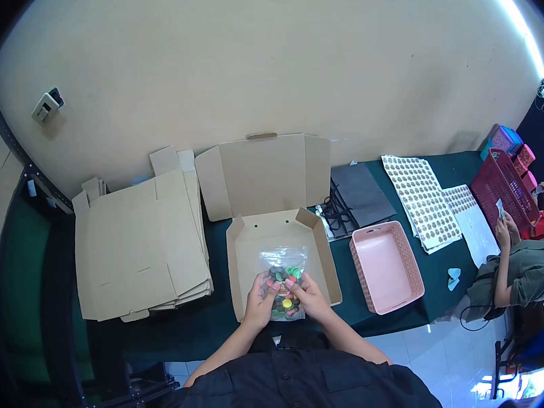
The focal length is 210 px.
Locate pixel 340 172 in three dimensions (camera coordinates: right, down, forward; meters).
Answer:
(0.306, -0.145, 0.897)

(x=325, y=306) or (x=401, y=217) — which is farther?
(x=401, y=217)

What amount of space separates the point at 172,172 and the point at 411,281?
0.964 metres

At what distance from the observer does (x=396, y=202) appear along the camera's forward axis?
81.9 cm

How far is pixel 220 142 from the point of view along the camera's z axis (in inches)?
26.79

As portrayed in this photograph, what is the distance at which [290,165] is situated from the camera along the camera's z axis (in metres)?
0.762

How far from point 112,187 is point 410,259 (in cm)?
121.0

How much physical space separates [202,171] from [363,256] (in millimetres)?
655

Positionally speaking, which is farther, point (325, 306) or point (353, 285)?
point (353, 285)

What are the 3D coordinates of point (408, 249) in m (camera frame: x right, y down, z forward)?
(0.527, 0.176, 0.671)

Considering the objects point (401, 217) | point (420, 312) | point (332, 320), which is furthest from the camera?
point (401, 217)

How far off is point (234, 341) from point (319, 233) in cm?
48.1

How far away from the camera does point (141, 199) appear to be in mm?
565

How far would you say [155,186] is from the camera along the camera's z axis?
0.596 m

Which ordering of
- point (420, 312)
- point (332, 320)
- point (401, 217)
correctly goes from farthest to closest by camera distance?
point (401, 217) > point (420, 312) > point (332, 320)

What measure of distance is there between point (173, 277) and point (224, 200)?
14.48 inches

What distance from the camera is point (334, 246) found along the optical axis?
0.755 meters

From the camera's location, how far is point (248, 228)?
31.40 inches

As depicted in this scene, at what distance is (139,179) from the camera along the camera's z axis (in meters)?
0.669

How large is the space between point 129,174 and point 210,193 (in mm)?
343

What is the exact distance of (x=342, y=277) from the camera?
69.6 cm

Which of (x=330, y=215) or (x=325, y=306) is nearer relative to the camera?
(x=325, y=306)

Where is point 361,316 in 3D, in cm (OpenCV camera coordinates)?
(31.6, 40.1, 61.1)
